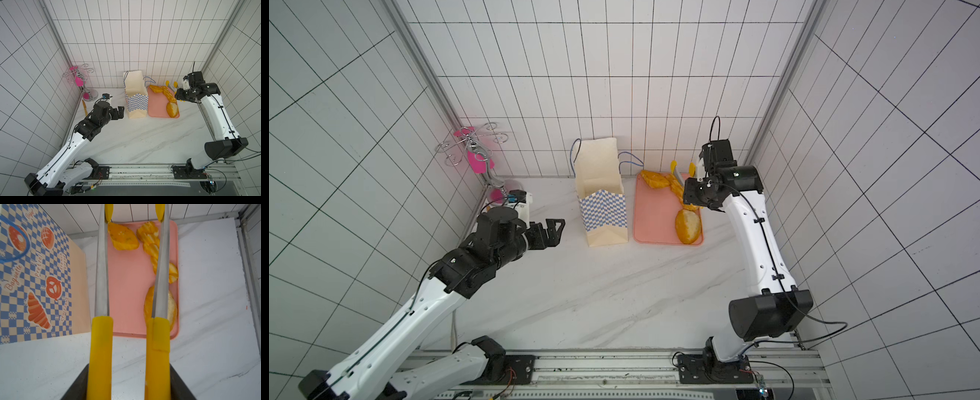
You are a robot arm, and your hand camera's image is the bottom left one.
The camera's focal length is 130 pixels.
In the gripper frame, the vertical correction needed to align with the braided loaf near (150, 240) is 5 centimetres up.
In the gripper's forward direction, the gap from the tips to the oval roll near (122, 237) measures 39 centimetres.
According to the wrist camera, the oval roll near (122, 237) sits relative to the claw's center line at 6 centimetres up.
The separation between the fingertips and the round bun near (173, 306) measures 28 centimetres.
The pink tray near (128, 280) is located 36 centimetres from the end effector's fingertips.
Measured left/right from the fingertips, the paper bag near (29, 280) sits 20 centimetres left.
